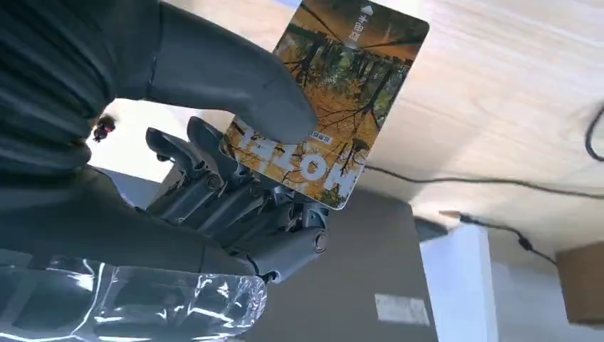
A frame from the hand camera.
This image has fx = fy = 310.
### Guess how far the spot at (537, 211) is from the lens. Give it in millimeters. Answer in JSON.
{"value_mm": 443}

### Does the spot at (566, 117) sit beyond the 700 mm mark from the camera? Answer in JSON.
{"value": false}

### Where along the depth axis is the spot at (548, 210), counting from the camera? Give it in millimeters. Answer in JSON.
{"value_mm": 434}

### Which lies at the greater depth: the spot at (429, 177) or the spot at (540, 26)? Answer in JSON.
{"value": "spot at (429, 177)"}

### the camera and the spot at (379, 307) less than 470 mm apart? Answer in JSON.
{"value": true}

